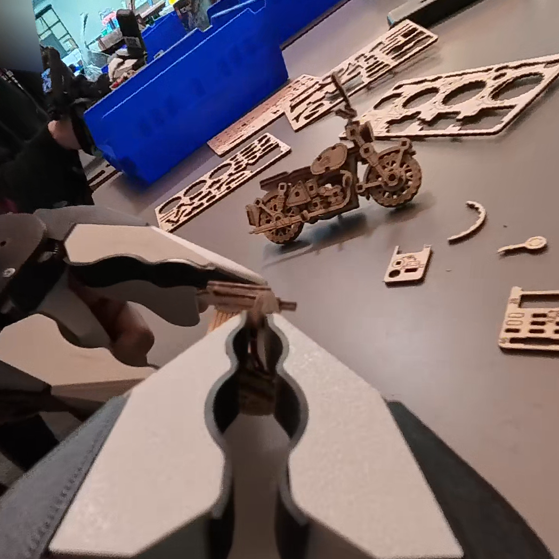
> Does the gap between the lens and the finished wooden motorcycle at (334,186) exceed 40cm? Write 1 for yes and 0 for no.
0
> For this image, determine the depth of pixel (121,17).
Along the camera's viewing axis, pixel (121,17) is 137.0cm out.
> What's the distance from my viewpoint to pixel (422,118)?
Judging by eye, pixel (422,118) is 38.9cm from the camera.
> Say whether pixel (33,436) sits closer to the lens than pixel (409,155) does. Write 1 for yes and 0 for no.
0
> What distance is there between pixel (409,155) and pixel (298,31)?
Measured point to point, pixel (409,155) and pixel (298,31) are 72.2cm apart.
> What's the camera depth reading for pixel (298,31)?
Relative to the camera, pixel (298,31) sits at a depth of 92.0cm.
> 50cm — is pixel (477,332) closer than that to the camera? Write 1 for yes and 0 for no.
1
